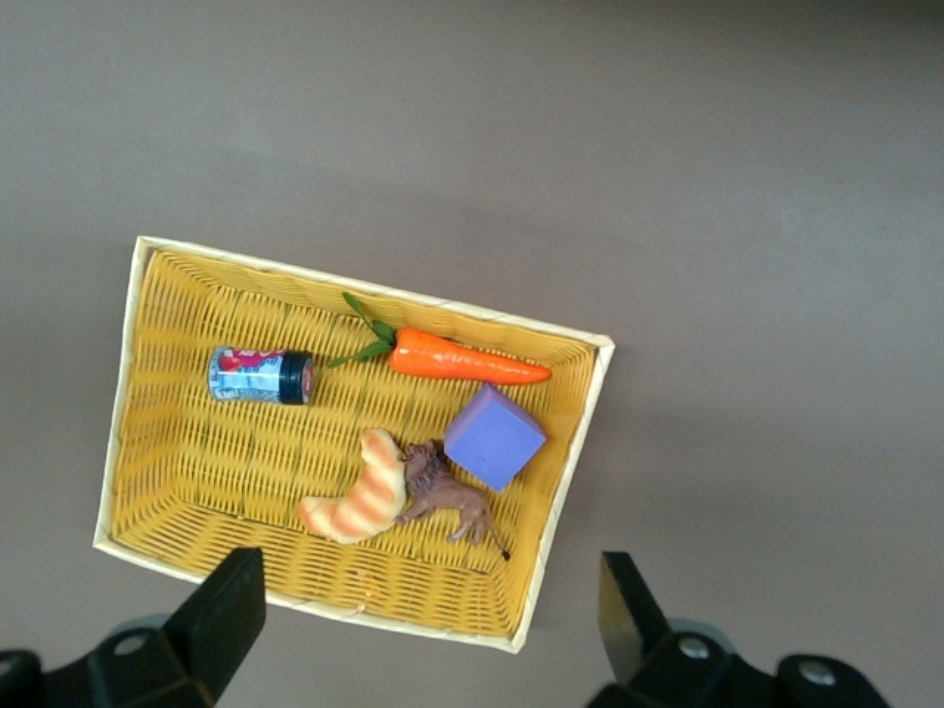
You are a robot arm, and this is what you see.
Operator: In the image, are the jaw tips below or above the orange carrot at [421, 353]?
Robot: Below
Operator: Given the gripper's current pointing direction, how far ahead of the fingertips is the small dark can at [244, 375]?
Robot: 0.314 m
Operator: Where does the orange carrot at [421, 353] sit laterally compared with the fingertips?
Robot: 0.033 m to the left
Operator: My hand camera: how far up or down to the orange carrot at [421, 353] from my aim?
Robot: 0.025 m up
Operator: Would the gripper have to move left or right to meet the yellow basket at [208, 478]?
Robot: Left
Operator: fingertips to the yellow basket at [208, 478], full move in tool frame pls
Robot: 0.238 m to the left; 0.099 m down; 0.366 m forward
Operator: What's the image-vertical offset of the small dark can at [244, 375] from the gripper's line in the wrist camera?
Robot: 0.008 m up
